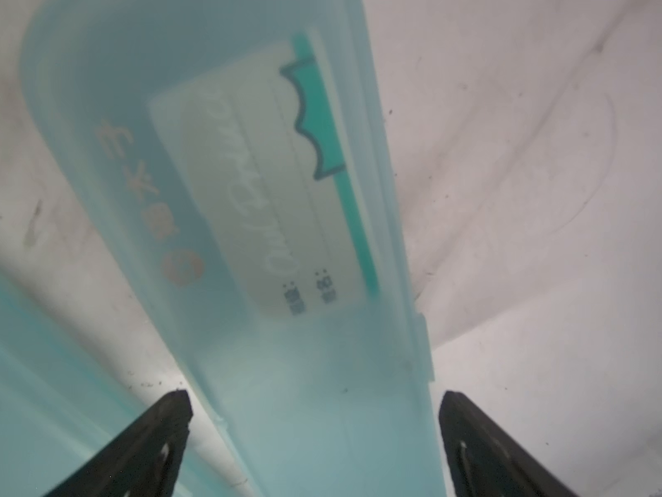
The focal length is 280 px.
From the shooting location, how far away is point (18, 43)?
0.062 metres

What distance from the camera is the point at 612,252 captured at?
10.4 centimetres

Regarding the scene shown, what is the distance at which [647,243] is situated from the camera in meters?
0.104

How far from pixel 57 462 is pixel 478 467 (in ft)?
0.517

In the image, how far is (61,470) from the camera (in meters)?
0.109

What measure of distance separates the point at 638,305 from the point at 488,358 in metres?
0.060

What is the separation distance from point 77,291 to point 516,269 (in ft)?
0.482

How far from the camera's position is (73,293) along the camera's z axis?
84 mm

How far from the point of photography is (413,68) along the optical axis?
0.075 m

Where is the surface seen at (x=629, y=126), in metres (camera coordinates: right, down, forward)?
(0.090, -0.034, 0.088)

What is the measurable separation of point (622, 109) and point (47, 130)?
160 millimetres

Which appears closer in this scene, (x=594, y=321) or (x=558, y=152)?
(x=558, y=152)

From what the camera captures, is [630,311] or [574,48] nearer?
[574,48]

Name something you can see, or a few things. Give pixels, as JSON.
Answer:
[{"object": "outer teal case", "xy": [272, 215]}]

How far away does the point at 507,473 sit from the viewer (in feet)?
0.228

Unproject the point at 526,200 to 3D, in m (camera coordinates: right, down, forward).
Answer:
(0.063, -0.014, 0.093)

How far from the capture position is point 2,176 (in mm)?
70

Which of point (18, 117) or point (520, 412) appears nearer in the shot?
point (18, 117)
